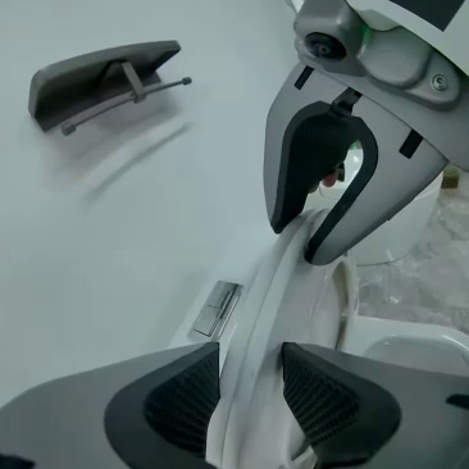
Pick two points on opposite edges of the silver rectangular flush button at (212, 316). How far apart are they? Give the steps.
Real size ≈ 7.7 cm
Edge pixels: (203, 336), (229, 282)
Apparent size = √((229 − 203)² + (336 − 282)²) = 60 px
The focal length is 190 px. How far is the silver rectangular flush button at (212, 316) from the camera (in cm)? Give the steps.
Depth = focal length × real size ÷ apparent size = 190 × 7.7 ÷ 60 = 24.4 cm
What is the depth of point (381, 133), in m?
0.071
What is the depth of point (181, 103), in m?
0.391
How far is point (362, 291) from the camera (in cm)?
89.7
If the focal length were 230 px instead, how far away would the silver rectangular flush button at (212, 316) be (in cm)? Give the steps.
Depth = focal length × real size ÷ apparent size = 230 × 7.7 ÷ 60 = 29.5 cm
